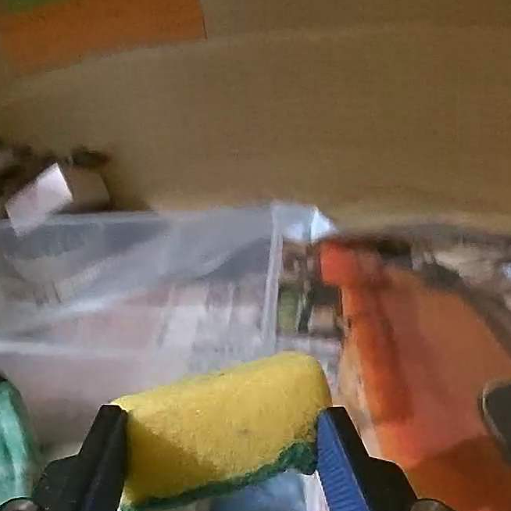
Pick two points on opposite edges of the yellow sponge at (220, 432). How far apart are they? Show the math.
True size ≈ 3.0 cm
Endpoints: (206, 375), (235, 488)
Size in pixels = √((235 - 206)² + (488 - 375)²) = 117 px
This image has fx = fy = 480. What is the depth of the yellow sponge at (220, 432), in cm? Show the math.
Depth = focal length · true size / size in pixels = 480 · 3.0 / 117 = 12.3 cm
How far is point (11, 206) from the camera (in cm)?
40.4
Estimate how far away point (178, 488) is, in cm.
11.1
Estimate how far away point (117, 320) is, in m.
0.359
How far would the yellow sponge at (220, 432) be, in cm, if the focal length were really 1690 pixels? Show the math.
Depth = focal length · true size / size in pixels = 1690 · 3.0 / 117 = 43.3 cm
